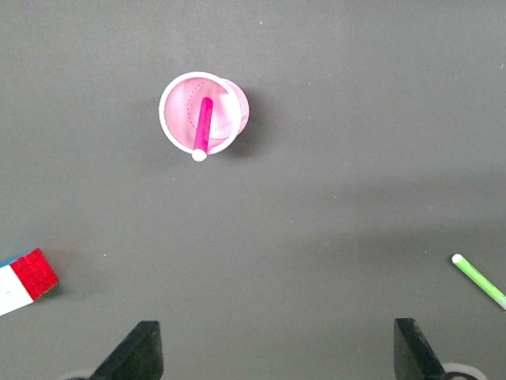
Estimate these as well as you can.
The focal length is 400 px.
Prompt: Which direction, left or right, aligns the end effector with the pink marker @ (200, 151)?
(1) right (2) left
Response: (2)

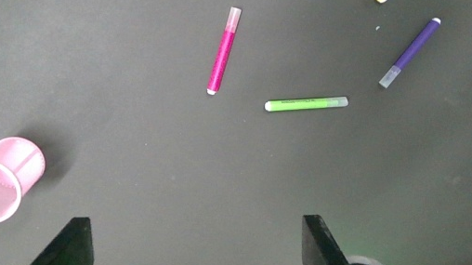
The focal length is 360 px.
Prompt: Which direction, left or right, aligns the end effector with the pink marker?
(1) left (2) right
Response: (2)

